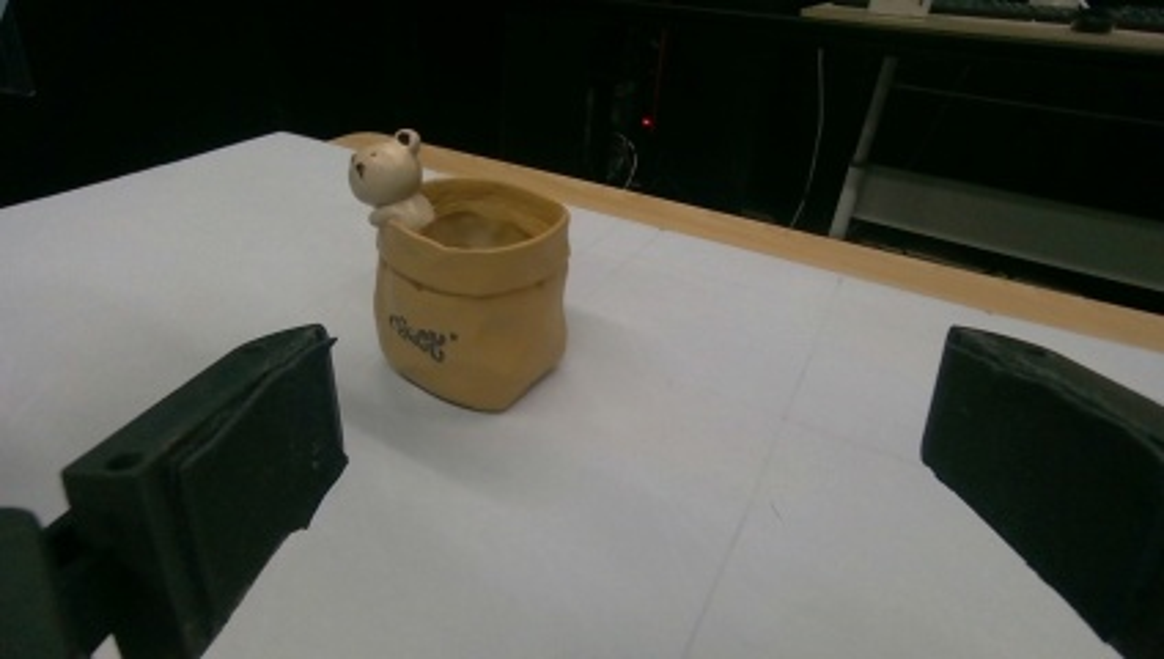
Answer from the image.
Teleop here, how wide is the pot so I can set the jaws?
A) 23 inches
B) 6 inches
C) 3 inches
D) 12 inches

C

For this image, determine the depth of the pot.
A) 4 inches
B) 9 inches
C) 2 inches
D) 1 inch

B

